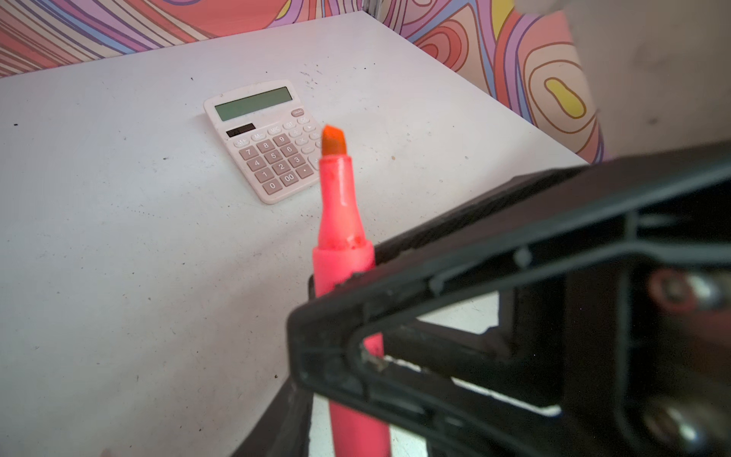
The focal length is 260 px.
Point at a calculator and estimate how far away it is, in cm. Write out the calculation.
Position in the image: (270, 134)
Edges: (244, 87), (303, 189)
Apparent size = √((303 − 244)² + (189 − 87)²) = 118 px
Physical size ≈ 14.9 cm
Distance from the camera = focal length × physical size / apparent size = 260 × 14.9 / 118 = 32.8 cm
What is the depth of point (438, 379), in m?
0.062
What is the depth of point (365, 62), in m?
0.511
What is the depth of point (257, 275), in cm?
25.1
